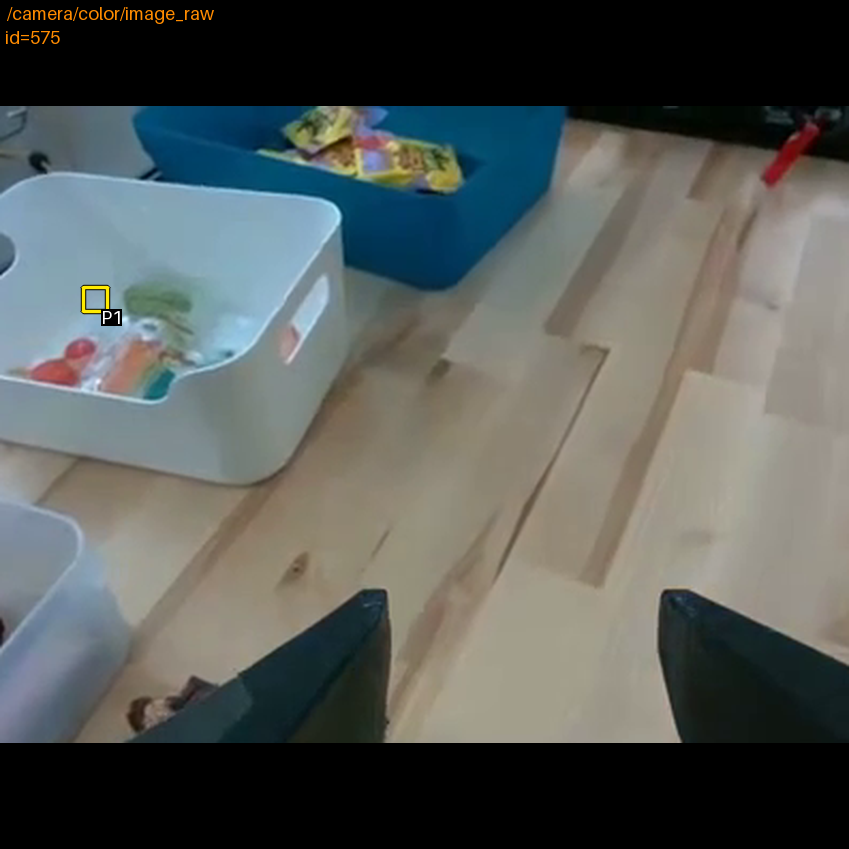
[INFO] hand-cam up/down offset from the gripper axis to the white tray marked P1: up by 2.5 cm
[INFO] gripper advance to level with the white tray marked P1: 34.4 cm
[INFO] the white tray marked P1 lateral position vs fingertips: left by 23.9 cm
